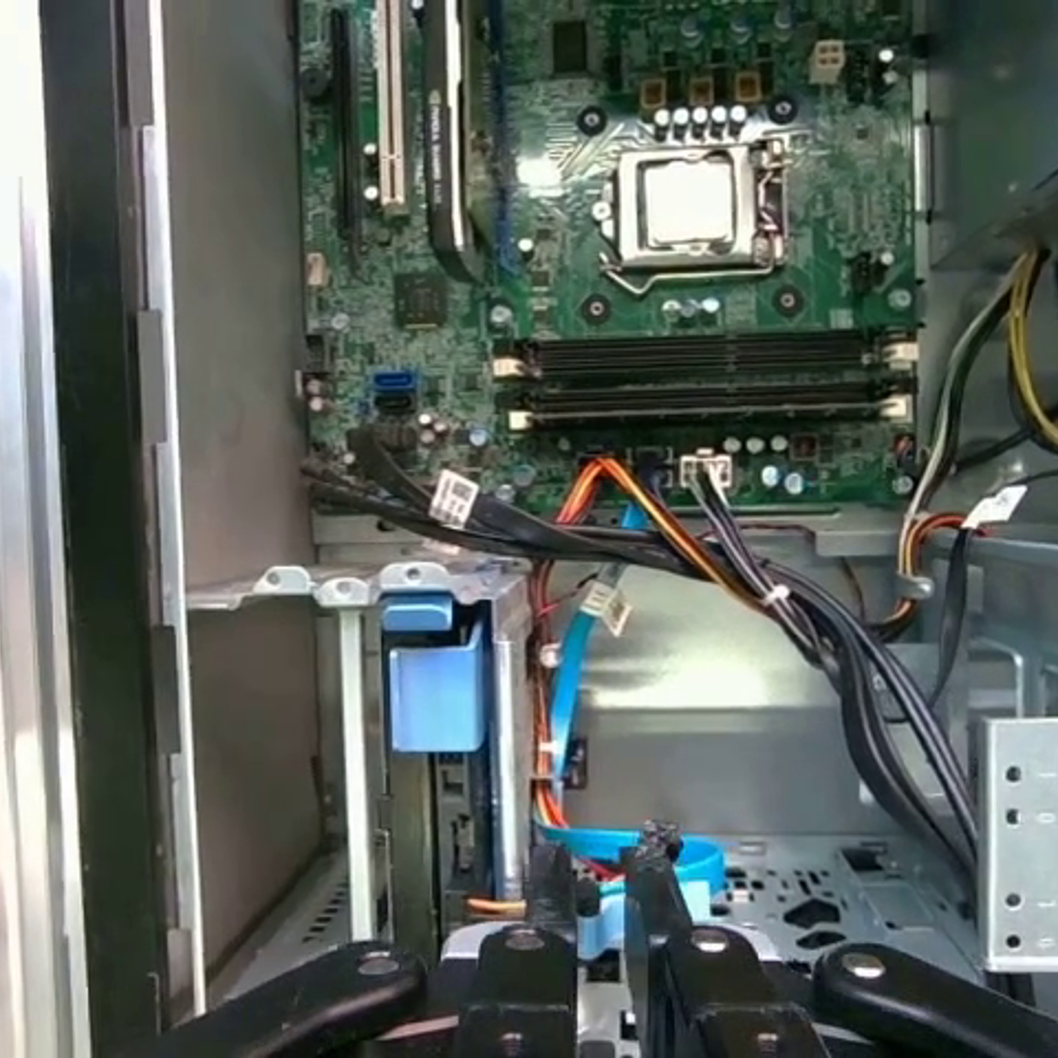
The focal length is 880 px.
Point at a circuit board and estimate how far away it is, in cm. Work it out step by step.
Location: (638, 254)
Edges: (307, 256), (913, 256)
Span in pixels = 913 - 307 = 606 px
True span ≈ 24.2 cm
Distance = focal length · true span / span in pixels = 880 · 24.2 / 606 = 35.1 cm
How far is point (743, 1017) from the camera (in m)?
0.091
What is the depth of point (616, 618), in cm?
31.6
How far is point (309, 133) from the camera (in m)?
0.357
